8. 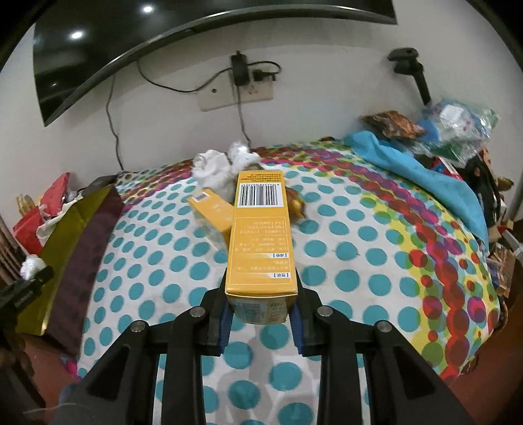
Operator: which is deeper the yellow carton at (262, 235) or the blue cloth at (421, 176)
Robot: the blue cloth
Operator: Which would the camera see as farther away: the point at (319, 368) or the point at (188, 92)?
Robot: The point at (188, 92) lies farther out.
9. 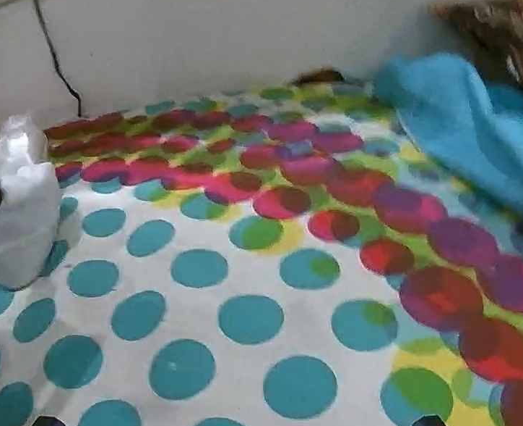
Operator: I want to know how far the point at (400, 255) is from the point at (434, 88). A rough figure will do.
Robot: Around 5 in, point to point.
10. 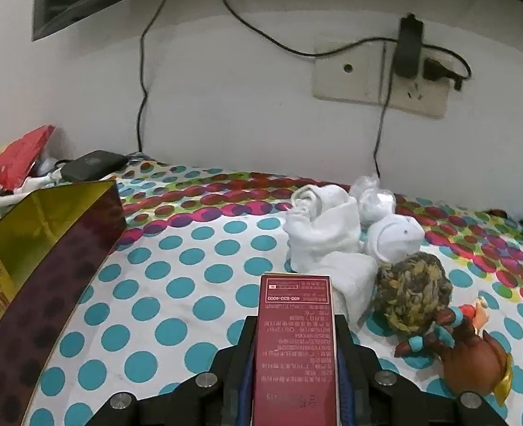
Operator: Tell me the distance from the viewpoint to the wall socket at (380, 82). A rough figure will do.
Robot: I'd estimate 12 in.
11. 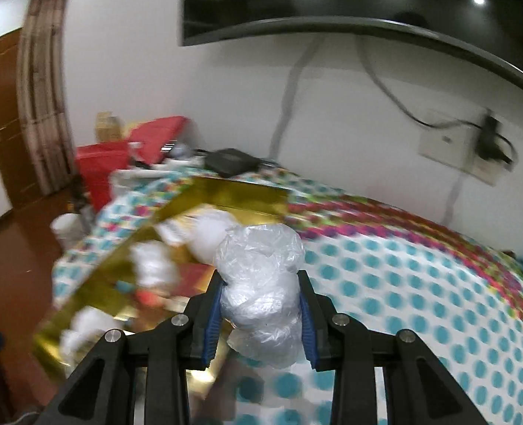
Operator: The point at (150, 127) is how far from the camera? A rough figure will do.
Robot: 23 in from the camera.
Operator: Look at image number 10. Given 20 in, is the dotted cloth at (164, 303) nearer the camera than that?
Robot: Yes.
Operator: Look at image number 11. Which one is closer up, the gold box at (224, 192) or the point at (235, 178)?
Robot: The gold box at (224, 192), I think.
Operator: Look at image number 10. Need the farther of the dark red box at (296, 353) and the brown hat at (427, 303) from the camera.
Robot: The brown hat.
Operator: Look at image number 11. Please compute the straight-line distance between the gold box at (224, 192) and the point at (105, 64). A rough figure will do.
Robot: The distance is about 42 in.
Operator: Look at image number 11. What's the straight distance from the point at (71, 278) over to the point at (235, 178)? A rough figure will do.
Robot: I get 14 in.
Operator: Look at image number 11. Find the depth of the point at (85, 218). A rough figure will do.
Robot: Its depth is about 17 in.
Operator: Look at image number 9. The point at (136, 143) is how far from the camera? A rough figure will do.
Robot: Maybe 11 in.
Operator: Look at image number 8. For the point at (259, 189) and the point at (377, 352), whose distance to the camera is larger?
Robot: Farther: the point at (259, 189)
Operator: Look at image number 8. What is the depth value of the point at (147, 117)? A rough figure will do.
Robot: Maybe 16 in.
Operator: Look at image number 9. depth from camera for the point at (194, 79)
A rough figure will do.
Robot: I'd say 13 in.
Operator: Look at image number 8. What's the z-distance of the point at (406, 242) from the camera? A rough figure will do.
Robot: About 7 in from the camera.
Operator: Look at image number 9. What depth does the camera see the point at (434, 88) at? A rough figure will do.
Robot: Roughly 10 in from the viewpoint.
